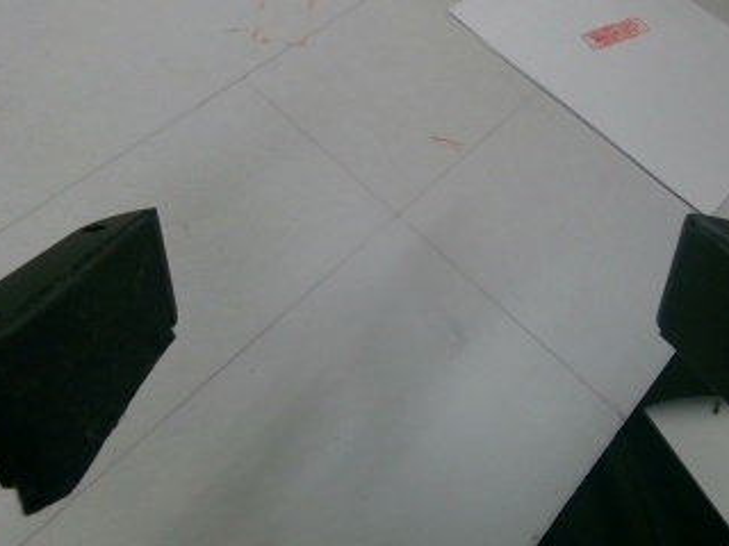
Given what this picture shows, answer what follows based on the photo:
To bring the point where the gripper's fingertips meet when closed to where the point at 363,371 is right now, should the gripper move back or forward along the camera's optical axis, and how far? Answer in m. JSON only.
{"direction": "forward", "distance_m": 0.057}

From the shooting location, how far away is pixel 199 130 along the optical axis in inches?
7.89

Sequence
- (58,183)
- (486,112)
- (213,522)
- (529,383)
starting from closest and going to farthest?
(213,522) < (529,383) < (58,183) < (486,112)

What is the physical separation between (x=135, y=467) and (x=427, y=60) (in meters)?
0.196

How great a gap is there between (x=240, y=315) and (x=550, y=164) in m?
0.137

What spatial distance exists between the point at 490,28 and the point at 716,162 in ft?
0.385

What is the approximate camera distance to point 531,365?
16.8 centimetres

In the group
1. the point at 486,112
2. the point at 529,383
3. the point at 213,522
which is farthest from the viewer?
the point at 486,112

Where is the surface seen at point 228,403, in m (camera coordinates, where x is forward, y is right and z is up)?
(0.159, -0.043, -0.042)

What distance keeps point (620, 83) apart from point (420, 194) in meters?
0.115

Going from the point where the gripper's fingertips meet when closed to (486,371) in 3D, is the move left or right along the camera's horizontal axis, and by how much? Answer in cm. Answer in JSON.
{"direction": "right", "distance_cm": 3.3}

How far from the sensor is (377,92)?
0.213 m

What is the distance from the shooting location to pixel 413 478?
15.2cm

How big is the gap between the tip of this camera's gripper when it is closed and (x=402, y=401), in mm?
71

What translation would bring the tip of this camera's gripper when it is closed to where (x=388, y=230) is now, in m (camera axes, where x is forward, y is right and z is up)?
(0.079, 0.000, 0.011)

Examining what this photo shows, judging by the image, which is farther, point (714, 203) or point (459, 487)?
point (714, 203)

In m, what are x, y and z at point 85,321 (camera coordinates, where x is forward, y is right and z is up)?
(0.068, -0.038, -0.007)

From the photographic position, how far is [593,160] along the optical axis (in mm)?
205

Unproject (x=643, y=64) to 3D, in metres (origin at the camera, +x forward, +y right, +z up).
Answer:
(0.227, 0.132, 0.099)

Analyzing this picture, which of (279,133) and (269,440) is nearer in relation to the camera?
(269,440)

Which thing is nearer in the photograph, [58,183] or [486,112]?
[58,183]

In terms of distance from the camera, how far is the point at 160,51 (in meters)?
0.216

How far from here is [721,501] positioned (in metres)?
0.182

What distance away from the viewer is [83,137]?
0.196 m

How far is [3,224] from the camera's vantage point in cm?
18.0

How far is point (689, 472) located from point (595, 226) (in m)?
0.105
